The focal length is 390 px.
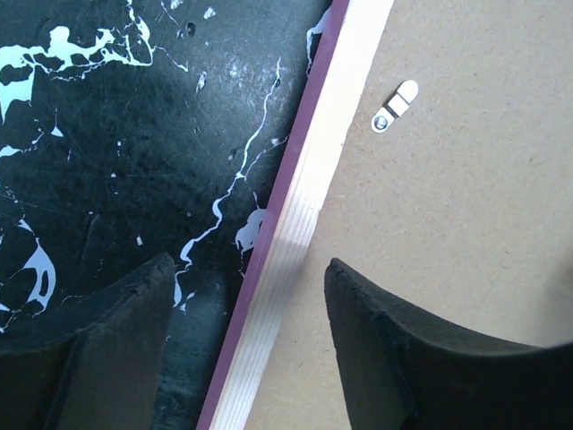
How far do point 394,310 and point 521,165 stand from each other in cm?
12.9

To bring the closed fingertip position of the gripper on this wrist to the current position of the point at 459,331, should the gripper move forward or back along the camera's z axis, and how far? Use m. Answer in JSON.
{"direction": "back", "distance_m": 0.065}

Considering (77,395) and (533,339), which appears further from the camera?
(533,339)

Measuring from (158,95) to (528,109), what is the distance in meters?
0.157

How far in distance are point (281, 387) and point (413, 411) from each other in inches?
4.91

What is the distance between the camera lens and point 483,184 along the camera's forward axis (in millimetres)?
181

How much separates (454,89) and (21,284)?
19.3cm

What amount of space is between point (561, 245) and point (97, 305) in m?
0.215

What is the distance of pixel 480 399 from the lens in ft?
0.176

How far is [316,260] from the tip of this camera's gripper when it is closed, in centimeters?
3.4

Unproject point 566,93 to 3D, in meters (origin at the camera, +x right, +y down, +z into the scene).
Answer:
(0.123, -0.053, 0.180)

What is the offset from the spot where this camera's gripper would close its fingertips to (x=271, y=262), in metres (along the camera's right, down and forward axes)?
(0.009, 0.000, 0.006)

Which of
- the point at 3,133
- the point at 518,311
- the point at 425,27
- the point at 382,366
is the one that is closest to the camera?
the point at 382,366

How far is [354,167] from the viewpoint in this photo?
0.530 feet

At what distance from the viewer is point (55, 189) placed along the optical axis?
0.460ft

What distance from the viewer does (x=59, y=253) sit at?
0.147m

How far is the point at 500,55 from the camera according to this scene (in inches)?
6.54

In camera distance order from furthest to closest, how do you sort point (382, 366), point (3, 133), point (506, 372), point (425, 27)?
point (425, 27), point (3, 133), point (382, 366), point (506, 372)

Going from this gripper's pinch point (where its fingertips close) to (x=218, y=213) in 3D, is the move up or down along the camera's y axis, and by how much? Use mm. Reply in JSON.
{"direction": "up", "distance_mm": 20}

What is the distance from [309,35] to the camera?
152mm

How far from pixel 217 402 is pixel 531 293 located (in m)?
0.165

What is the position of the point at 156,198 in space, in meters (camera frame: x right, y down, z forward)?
(-0.052, -0.007, 0.152)

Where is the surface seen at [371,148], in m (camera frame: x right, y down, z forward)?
(0.034, -0.027, 0.161)

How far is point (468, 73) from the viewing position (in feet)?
0.539

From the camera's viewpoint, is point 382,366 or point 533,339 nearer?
point 382,366

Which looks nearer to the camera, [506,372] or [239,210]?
[506,372]

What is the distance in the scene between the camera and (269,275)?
156 mm
